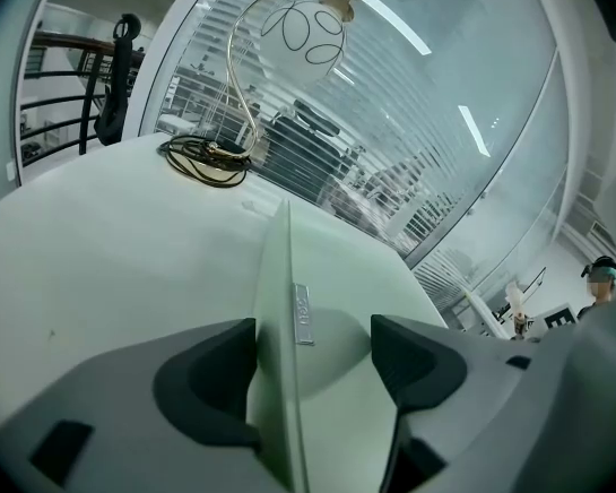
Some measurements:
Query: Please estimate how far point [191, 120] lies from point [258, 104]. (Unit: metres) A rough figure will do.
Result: approx 0.15 metres
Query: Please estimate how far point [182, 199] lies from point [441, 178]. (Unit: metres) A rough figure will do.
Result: approx 0.67 metres
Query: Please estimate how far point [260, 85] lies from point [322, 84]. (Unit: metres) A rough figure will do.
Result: approx 0.13 metres
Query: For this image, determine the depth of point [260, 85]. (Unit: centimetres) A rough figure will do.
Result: Point [260, 85] sits about 26 centimetres away.
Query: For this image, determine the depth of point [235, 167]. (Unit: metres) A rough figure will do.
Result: Depth: 0.26 metres.
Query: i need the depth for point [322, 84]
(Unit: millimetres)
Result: About 271 millimetres.
